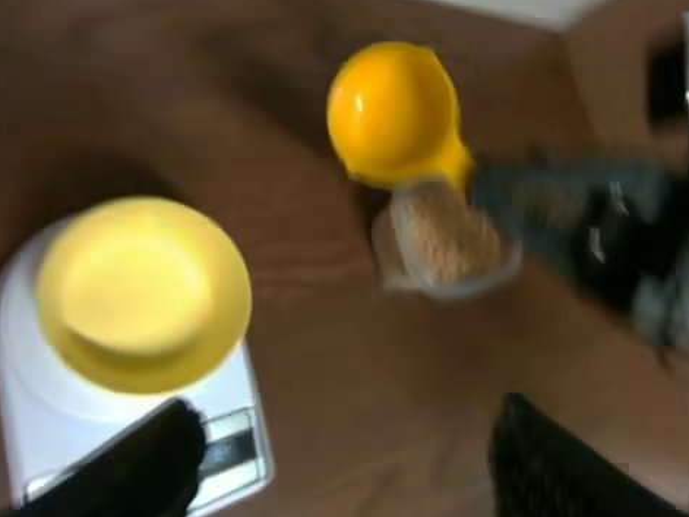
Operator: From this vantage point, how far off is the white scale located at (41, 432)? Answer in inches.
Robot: 11.2 inches
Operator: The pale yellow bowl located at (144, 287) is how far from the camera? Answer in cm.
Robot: 31.3 centimetres
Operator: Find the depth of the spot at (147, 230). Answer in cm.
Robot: 30.7 centimetres
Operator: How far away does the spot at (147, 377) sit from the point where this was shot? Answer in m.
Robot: 0.287 metres
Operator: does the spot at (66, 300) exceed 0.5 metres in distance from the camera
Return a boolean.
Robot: false
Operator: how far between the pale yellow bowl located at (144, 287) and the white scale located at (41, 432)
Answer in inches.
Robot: 4.0 inches
